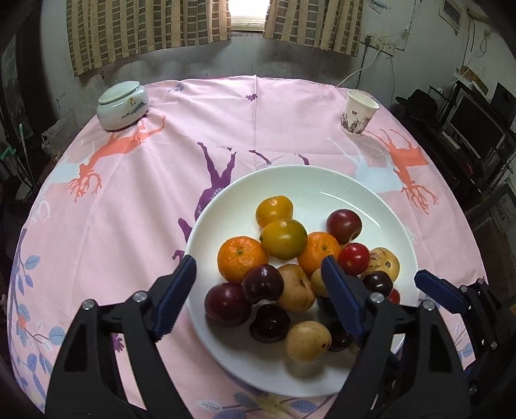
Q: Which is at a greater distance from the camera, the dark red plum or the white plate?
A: The white plate.
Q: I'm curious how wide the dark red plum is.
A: 3.2 centimetres.
